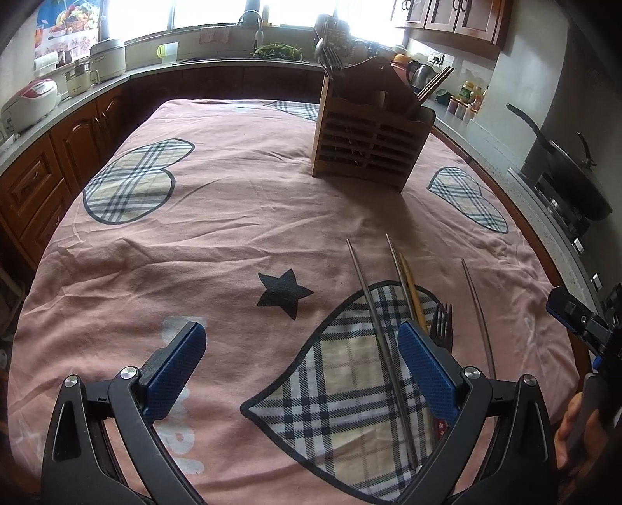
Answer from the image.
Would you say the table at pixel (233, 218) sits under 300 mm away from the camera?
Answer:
yes
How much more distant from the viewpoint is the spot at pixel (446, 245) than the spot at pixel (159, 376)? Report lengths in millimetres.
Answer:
203
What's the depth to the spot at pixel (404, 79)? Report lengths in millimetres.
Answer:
1179
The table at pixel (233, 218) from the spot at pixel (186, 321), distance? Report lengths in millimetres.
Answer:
118
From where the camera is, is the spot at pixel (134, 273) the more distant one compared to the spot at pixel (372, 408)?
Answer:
yes
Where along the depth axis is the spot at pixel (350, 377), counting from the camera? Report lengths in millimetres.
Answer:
160
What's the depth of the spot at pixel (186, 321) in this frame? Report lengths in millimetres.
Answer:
166
